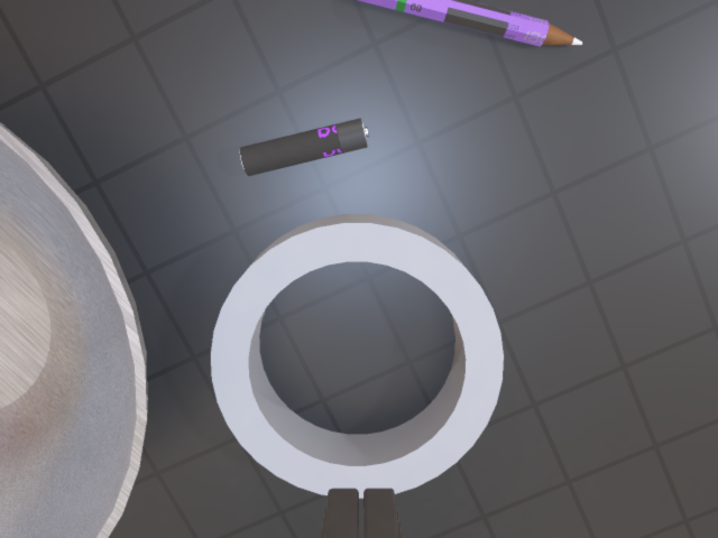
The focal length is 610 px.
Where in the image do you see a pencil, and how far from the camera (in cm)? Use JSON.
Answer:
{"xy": [484, 19], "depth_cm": 20.5}

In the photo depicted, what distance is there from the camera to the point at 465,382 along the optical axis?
216 mm

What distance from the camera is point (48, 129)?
22.0 cm

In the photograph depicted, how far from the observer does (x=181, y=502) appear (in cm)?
25.3

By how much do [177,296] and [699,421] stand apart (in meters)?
0.211

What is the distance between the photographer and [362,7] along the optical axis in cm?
21.2

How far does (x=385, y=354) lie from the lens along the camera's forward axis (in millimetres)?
239

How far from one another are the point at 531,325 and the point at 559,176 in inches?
2.25

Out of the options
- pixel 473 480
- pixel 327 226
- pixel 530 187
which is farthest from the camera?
pixel 473 480

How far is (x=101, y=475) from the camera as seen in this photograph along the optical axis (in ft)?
0.689

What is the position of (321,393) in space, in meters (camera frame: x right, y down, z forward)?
(-0.015, 0.049, 0.242)

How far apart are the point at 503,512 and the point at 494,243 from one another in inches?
4.46

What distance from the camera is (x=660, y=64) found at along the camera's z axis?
21.5cm

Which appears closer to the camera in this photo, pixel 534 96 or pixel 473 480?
pixel 534 96

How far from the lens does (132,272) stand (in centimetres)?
23.2

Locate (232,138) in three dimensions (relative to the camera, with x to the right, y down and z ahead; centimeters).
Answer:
(-4.5, -4.7, 22.1)

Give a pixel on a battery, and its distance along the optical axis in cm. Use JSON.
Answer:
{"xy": [304, 147], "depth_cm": 21.1}

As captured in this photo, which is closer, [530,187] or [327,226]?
[327,226]

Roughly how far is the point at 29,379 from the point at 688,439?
0.261 m
